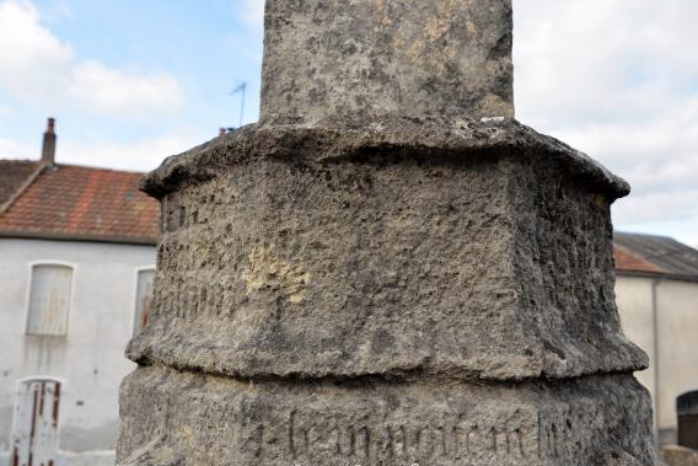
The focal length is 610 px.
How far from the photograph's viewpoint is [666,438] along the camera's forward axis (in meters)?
14.7

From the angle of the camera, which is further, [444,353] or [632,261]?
[632,261]

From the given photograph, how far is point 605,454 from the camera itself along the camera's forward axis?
1.44 metres

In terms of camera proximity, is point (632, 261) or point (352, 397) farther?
point (632, 261)

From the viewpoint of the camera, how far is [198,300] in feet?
5.22

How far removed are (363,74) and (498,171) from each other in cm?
49

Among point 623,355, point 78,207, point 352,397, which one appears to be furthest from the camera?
point 78,207

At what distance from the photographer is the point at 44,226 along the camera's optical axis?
39.7ft

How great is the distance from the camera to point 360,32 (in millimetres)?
1660

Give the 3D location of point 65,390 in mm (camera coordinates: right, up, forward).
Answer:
(-5499, -3054, 11871)

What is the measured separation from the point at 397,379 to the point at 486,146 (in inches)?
21.7

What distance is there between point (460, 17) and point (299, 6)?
44 centimetres

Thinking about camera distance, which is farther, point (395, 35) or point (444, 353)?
point (395, 35)

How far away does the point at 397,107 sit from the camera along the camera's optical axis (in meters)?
1.63

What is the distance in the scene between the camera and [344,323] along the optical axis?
1360 millimetres

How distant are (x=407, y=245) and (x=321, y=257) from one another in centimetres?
20

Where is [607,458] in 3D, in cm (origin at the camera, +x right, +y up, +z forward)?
(61, -53, 143)

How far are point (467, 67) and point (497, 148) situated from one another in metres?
0.38

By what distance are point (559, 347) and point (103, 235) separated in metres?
12.1

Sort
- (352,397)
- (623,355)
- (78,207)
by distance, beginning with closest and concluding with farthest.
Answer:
(352,397), (623,355), (78,207)

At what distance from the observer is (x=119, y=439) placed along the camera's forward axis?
68.6 inches

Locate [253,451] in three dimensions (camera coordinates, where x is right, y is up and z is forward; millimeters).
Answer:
(-200, -459, 1279)

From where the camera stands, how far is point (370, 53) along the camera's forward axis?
64.9 inches
